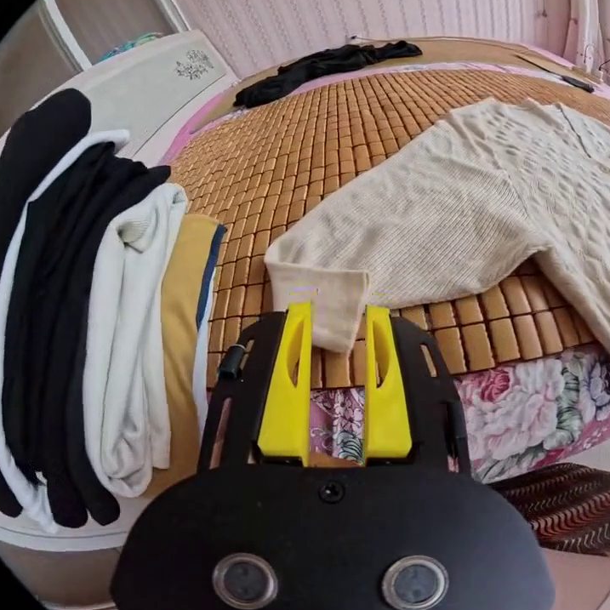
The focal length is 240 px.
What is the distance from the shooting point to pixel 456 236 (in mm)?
221

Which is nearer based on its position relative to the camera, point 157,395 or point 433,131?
point 157,395

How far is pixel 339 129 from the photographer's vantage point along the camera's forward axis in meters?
0.420

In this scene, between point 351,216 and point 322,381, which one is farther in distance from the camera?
point 351,216

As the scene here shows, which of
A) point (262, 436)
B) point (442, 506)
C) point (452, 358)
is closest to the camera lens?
point (442, 506)

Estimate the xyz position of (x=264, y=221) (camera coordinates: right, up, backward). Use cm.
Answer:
(-6.6, 12.8, -35.9)

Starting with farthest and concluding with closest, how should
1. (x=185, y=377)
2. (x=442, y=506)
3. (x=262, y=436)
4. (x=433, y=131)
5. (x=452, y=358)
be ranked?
(x=433, y=131)
(x=185, y=377)
(x=452, y=358)
(x=262, y=436)
(x=442, y=506)

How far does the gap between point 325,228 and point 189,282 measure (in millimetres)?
173

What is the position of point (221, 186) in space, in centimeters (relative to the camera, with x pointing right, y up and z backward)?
(-19.1, 25.8, -48.3)

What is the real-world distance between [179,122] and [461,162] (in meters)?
1.273

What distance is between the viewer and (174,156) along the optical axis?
781 mm

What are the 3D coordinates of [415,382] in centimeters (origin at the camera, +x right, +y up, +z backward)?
(3.8, -2.7, -7.5)

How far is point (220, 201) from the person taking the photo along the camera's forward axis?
1.484ft

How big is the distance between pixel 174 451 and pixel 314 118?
70.0 cm

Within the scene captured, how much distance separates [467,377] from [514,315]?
0.257 ft

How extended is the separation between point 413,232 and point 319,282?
11.9 centimetres

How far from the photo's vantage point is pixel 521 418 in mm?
141

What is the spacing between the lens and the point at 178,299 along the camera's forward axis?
242mm

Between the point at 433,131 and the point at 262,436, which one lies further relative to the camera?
the point at 433,131

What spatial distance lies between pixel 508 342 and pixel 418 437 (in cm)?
18.6

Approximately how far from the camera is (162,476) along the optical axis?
0.188 metres

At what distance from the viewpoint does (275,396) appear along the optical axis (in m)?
0.077

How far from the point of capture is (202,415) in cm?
25.7
